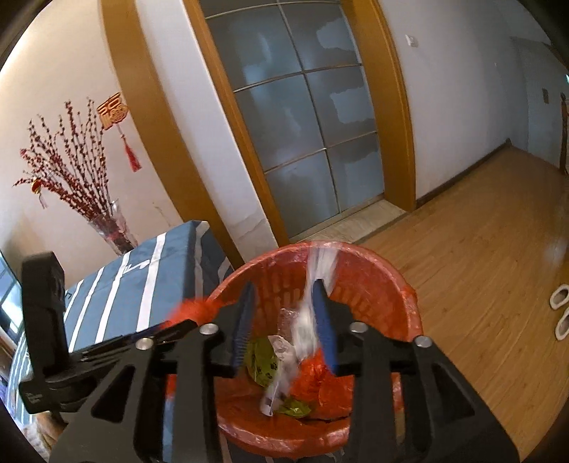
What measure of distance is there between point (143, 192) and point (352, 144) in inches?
50.62

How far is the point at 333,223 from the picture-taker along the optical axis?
1.622 meters

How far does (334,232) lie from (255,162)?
33.52 inches

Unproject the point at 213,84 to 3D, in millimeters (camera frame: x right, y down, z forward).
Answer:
(-284, -592, 711)

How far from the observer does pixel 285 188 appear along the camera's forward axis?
4.503ft

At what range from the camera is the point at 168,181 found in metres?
0.822

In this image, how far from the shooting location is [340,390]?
21.8cm

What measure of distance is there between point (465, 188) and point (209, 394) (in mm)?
2195

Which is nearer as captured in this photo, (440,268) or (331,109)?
(440,268)

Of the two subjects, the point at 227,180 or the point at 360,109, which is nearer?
the point at 227,180

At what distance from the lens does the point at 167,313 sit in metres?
0.288

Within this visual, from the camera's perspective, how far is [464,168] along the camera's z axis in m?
1.507

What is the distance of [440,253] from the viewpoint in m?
1.071

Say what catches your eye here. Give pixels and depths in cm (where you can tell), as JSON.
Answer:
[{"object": "red laundry-style basket", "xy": [370, 271], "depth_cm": 27.3}, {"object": "wooden floor", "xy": [480, 232]}, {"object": "frosted-glass door", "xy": [302, 118]}, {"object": "red hanging charm", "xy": [114, 114], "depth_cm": 29.6}]

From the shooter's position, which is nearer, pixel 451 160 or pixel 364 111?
pixel 364 111

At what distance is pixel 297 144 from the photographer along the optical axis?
125.8 cm

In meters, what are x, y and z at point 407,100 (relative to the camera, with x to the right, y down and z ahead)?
(0.749, -0.789, 0.999)

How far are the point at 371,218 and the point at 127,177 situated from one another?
1542 millimetres
